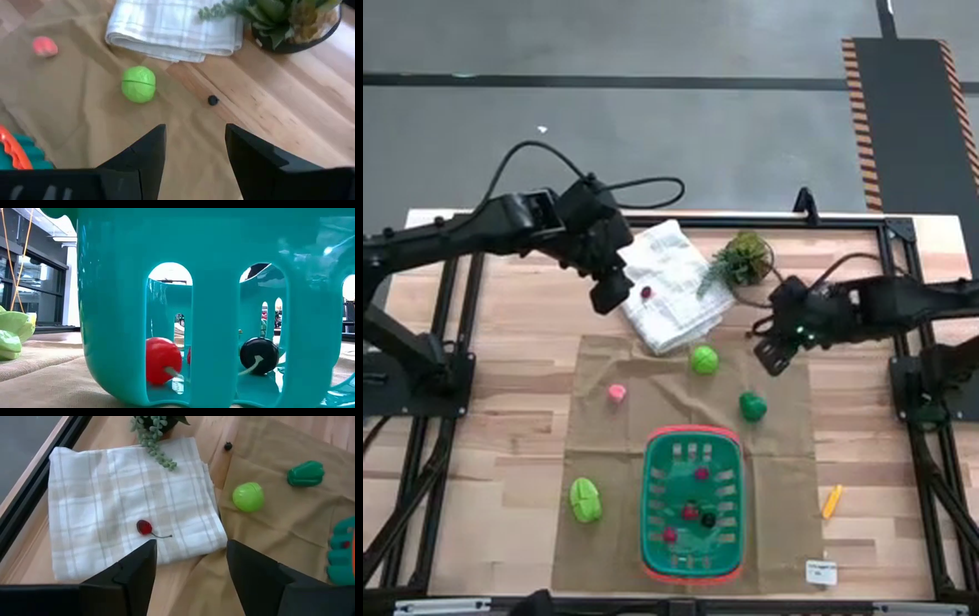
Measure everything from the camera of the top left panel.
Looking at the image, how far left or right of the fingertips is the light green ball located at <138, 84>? 6.6 cm left or so.
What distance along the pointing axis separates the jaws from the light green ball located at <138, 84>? 14.0 cm ahead.
